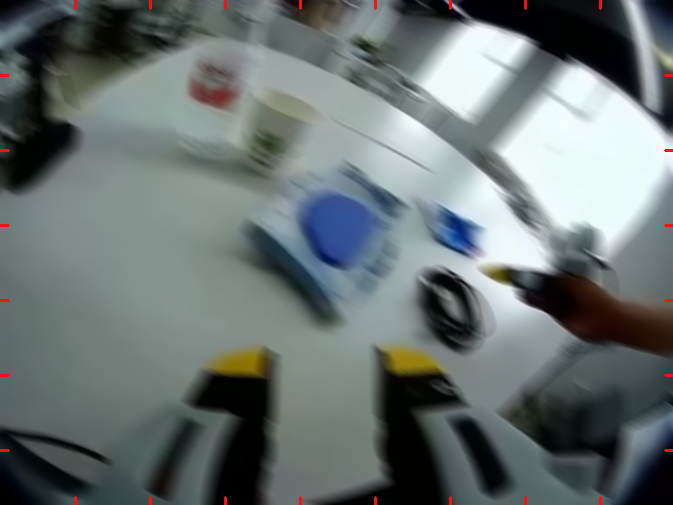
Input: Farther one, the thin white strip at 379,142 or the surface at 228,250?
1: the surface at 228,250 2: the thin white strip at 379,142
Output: 2: the thin white strip at 379,142
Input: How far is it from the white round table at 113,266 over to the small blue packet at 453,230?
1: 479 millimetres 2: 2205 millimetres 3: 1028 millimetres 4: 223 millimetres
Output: 1: 479 millimetres
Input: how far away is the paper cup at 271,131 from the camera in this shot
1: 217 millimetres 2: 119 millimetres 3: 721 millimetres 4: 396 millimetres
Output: 1: 217 millimetres
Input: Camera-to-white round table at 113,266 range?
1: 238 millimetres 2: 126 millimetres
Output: 2: 126 millimetres
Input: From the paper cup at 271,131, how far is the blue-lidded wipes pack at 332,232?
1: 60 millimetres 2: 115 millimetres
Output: 2: 115 millimetres
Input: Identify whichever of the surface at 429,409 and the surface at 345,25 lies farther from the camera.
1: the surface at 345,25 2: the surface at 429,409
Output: 1: the surface at 345,25
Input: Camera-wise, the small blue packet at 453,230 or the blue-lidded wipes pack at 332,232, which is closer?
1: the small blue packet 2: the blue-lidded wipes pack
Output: 2: the blue-lidded wipes pack
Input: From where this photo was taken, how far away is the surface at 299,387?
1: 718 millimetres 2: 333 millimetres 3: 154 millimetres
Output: 3: 154 millimetres
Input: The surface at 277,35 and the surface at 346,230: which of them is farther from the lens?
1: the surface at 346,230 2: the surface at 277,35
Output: 2: the surface at 277,35
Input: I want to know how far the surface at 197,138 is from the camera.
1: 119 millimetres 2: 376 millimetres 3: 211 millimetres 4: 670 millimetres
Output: 3: 211 millimetres
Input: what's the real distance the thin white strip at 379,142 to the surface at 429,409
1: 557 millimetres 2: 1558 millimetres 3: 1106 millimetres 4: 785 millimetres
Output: 1: 557 millimetres
